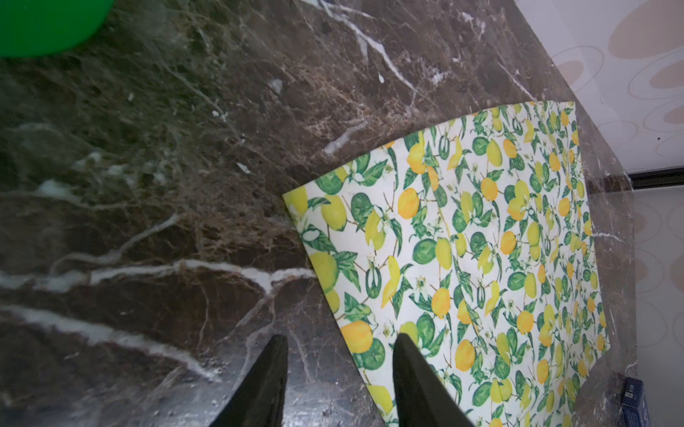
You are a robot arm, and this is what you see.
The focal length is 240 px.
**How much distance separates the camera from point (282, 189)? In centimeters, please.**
Roughly 13.6 centimeters.

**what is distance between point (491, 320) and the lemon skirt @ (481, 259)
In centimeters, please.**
roughly 5.5 centimeters

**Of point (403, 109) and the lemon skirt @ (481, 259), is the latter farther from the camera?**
yes

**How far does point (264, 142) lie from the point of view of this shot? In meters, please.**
Close to 0.133 meters.

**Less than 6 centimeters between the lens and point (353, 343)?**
no

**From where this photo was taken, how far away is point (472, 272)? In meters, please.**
Around 0.213 meters.

